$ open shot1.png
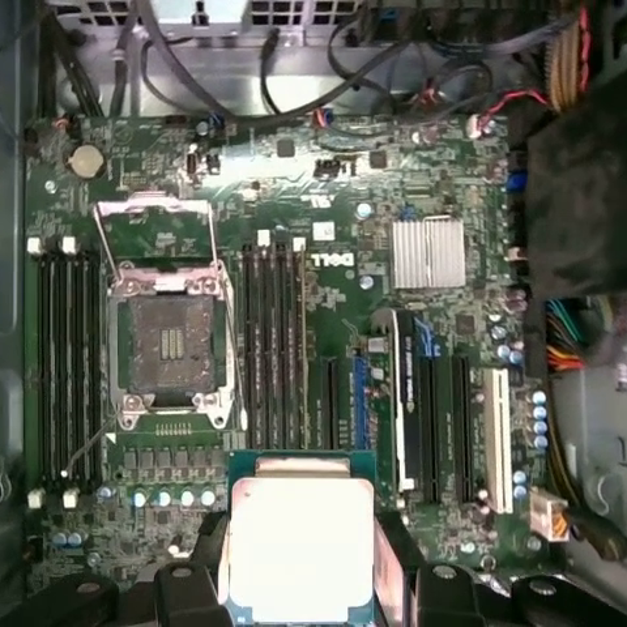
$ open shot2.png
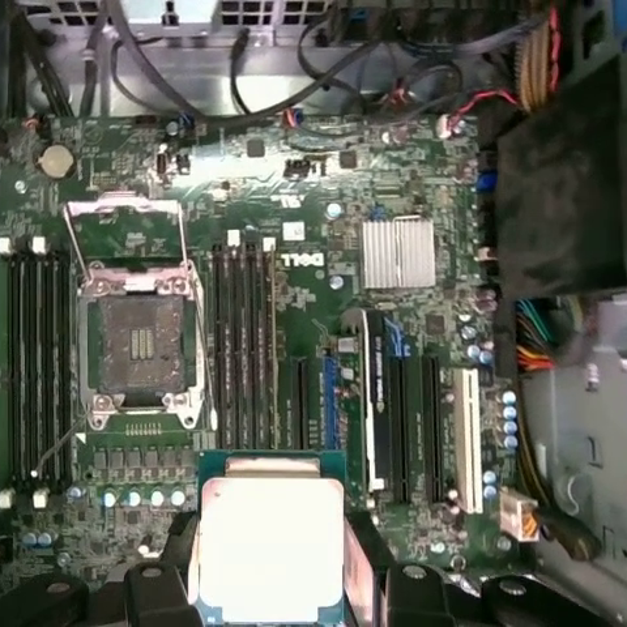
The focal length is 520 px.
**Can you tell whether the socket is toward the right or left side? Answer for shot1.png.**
left

